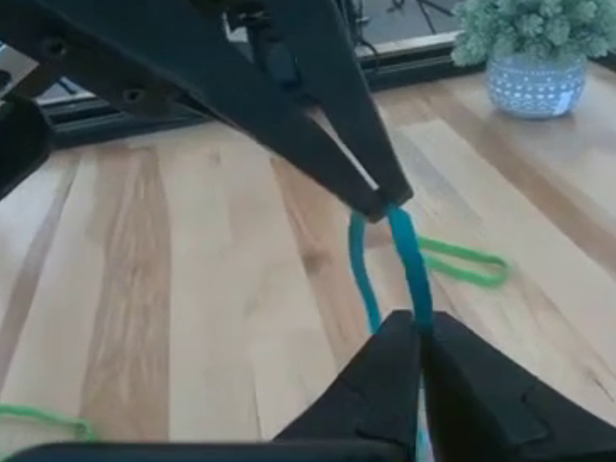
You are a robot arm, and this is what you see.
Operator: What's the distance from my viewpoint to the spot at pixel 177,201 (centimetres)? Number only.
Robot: 47.2
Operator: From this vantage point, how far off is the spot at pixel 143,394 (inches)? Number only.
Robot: 11.8
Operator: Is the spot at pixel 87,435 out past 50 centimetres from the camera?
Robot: No.
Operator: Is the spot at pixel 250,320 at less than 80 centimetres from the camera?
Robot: Yes.
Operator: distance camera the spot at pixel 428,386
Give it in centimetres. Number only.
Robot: 9.0
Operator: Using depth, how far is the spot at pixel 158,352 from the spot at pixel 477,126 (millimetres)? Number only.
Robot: 357
